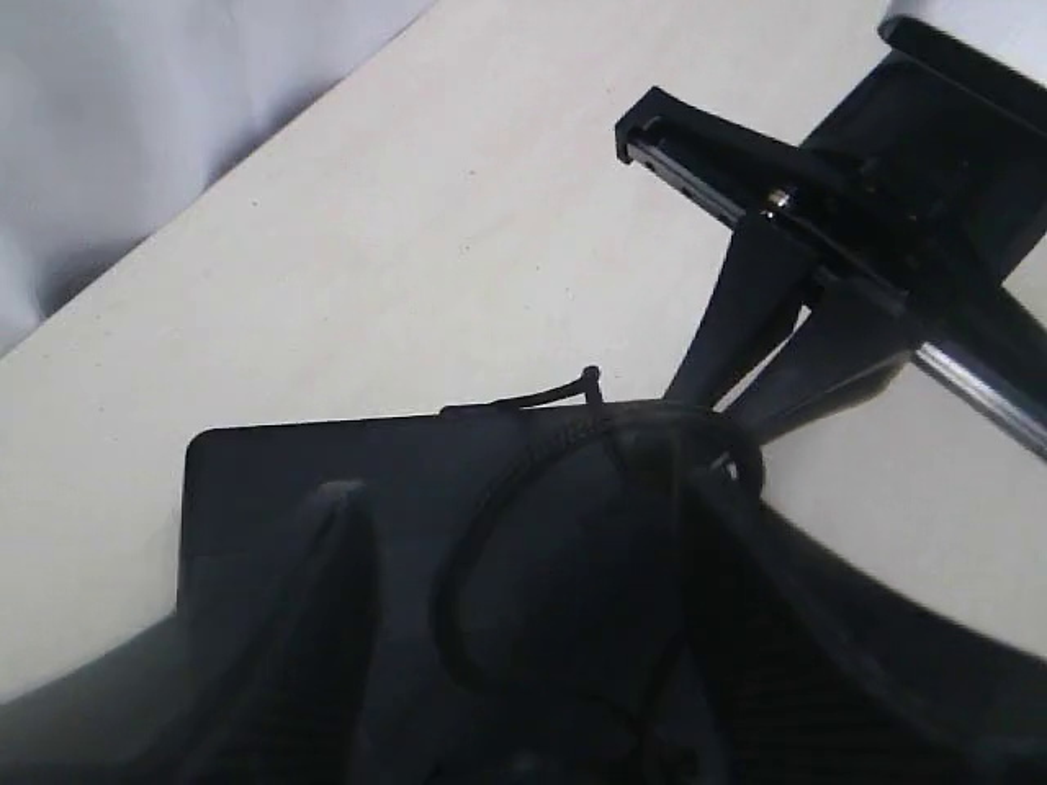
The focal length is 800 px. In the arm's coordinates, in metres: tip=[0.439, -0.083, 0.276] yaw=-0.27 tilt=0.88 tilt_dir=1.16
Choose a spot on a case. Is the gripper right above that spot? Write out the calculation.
Case: at (311, 476)
Going straight down, the gripper lands at: (417, 722)
Gap right in the picture ~ -0.056 m
Gap up in the picture ~ 0.101 m
Picture right, in the arm's axes = (cos(yaw), sin(yaw)) = (cos(-0.27), sin(-0.27)) = (0.964, -0.267)
Picture up, in the arm's axes = (-sin(yaw), cos(yaw)) = (0.267, 0.964)
Move = gap right * picture right + gap up * picture up = -0.056 * (0.964, -0.267) + 0.101 * (0.267, 0.964) = (-0.027, 0.112) m
New position = tip + move = (0.439, -0.083) + (-0.027, 0.112) = (0.412, 0.029) m
Length of the move = sqrt((-0.027)**2 + 0.112**2) = 0.115 m
Lined up (within 0.02 m)? 0.115 >= 0.02, so no
